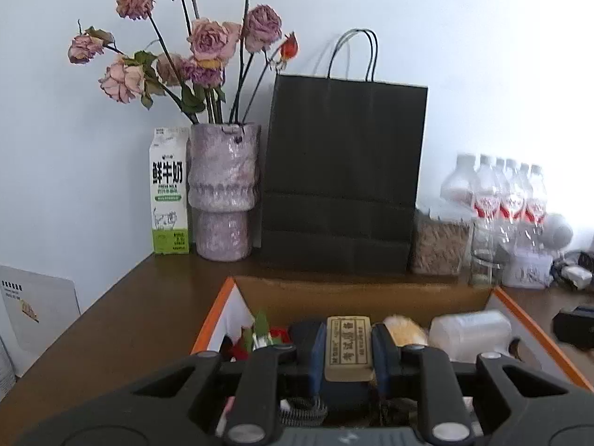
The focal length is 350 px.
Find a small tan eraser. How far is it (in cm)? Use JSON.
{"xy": [348, 346], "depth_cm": 12.5}
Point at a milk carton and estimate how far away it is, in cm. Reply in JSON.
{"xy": [169, 192], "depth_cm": 57.5}
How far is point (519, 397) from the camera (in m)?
0.067
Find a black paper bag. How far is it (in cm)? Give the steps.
Position in the image: (343, 185)
Opposite edges: (331, 273), (349, 81)
Apparent size = √((349 - 331)² + (273 - 81)²) = 193 px
Actual size ≈ 33.0 cm
Depth = focal length · actual size / apparent size = 350 · 33.0 / 193 = 59.8 cm
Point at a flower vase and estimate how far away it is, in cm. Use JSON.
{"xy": [223, 189], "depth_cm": 55.4}
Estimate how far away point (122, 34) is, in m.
0.546
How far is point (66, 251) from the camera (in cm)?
70.2
